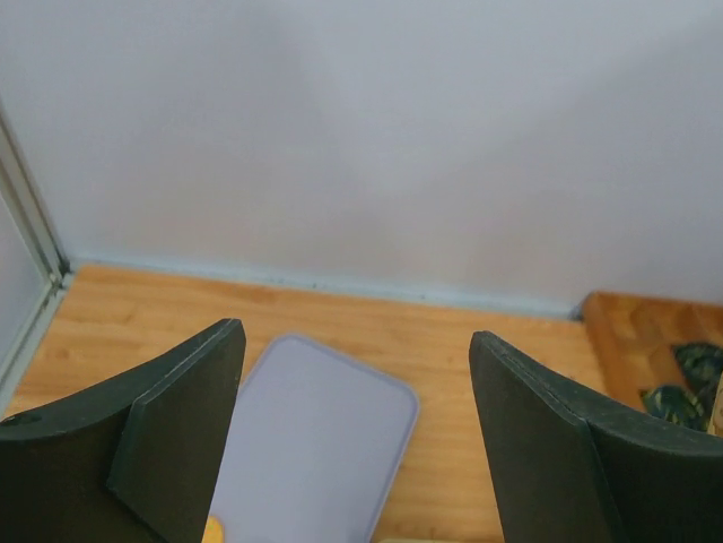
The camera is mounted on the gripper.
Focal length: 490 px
sensor-to-point at (x=604, y=404) distance ... 9 centimetres
depth of the point at (x=334, y=408) ... 63 centimetres
camera range to the point at (x=130, y=397) ... 9 centimetres
range to the point at (x=225, y=175) ... 62 centimetres
the point at (x=394, y=302) z-depth ... 77 centimetres
